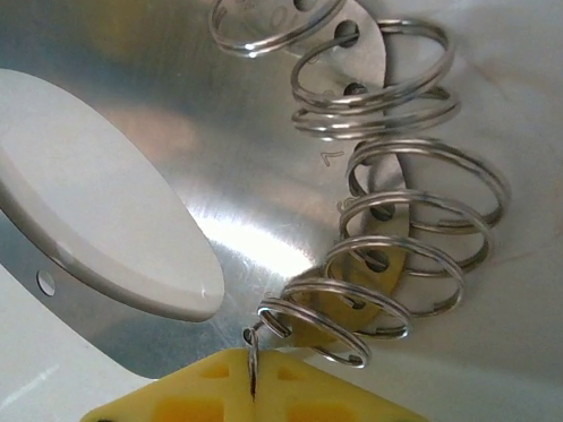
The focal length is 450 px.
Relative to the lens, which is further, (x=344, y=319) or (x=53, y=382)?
(x=53, y=382)

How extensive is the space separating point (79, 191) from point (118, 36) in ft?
0.15

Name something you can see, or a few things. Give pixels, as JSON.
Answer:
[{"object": "keyring", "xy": [249, 51]}]

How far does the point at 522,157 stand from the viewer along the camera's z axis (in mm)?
68

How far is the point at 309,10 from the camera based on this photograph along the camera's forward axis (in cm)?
7.7

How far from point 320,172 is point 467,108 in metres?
0.03

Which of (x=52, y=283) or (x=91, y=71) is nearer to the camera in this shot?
(x=91, y=71)

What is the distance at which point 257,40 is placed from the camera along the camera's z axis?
0.266 ft

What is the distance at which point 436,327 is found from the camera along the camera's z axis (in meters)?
0.08

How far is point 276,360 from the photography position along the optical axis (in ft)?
0.28

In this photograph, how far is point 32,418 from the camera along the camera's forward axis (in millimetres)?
176

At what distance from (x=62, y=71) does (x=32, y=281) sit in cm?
7.4

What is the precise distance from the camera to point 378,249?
0.08 m

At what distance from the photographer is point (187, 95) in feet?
0.30

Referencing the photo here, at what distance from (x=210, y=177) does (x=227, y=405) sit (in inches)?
1.86

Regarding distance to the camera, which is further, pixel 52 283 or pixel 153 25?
pixel 52 283

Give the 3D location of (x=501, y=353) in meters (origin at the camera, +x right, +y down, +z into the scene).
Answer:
(0.037, 0.024, 0.077)

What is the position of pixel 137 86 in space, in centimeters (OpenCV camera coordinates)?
(-3.3, -2.8, 9.9)
